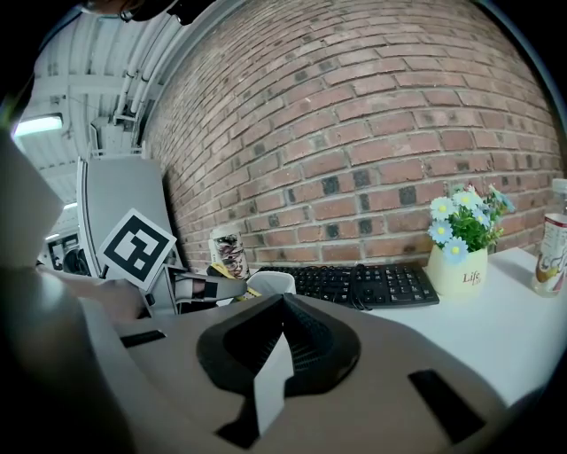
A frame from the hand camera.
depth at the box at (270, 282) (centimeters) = 23.5
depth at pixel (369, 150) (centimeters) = 25.3
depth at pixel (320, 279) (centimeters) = 28.0
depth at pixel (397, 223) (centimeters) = 26.1
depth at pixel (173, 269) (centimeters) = 11.4
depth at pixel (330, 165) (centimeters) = 30.3
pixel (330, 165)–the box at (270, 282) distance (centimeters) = 29.8
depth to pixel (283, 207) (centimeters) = 39.2
